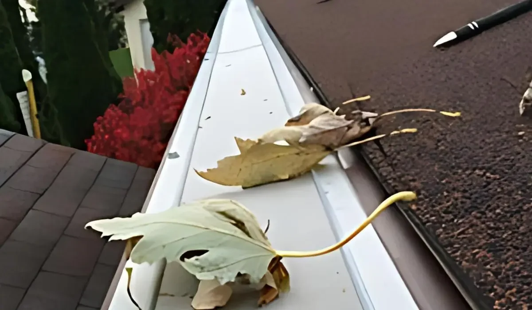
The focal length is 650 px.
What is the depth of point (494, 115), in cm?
42.3
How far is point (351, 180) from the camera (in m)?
0.422
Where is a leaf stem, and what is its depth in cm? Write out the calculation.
Location: (357, 230)
Opposite edges: (281, 256), (414, 192)
Size in pixels = √((414 - 281)² + (256 - 192)²) = 148 px
Actual size ≈ 8.3 cm
Distance = focal length · actual size / size in pixels = 650 · 8.3 / 148 = 36.5 cm
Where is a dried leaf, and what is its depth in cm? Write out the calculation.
Location: (197, 239)
Opposite edges: (87, 225), (274, 250)
Size in pixels = √((274 - 87)² + (250 - 225)²) = 189 px
Actual size ≈ 10.0 cm
Distance = focal length · actual size / size in pixels = 650 · 10.0 / 189 = 34.4 cm
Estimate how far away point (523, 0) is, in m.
0.607
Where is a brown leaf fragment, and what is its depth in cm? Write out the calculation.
Location: (265, 164)
Opposite edges: (197, 174), (330, 152)
Size in pixels = √((330 - 197)² + (174 - 152)²) = 135 px
Actual size ≈ 8.8 cm
Distance = focal length · actual size / size in pixels = 650 · 8.8 / 135 = 42.4 cm
